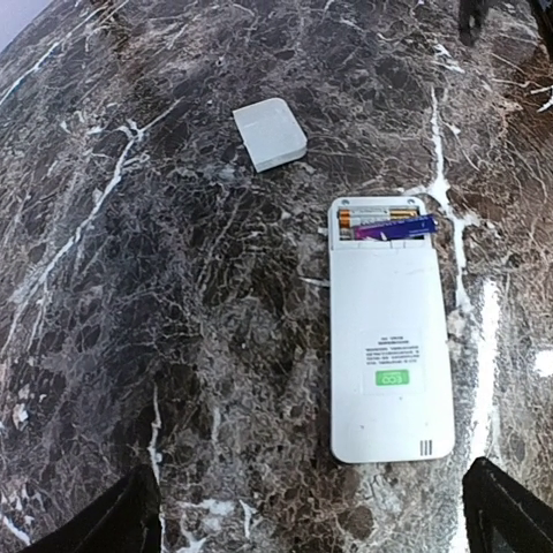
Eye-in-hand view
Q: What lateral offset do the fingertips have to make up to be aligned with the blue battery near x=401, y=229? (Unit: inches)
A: right 1.8
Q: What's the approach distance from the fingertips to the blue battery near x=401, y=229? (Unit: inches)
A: 5.0
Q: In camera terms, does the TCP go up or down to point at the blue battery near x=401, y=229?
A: up
